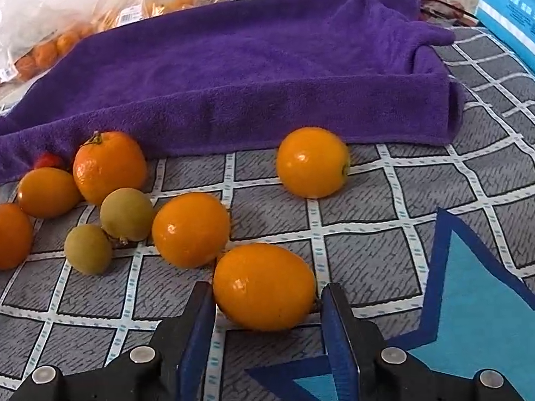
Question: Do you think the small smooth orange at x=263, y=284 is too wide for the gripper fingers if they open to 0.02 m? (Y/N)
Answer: Y

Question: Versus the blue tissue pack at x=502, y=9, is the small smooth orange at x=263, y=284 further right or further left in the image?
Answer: Left

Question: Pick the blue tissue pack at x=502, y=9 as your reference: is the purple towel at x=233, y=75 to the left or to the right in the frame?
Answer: Left

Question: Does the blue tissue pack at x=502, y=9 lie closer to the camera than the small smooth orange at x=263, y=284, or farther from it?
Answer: Farther

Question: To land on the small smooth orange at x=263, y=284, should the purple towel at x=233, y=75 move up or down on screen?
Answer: Down

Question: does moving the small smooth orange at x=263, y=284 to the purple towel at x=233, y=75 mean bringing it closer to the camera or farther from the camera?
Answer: Farther

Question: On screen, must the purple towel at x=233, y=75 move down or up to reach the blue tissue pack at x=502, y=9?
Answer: Up

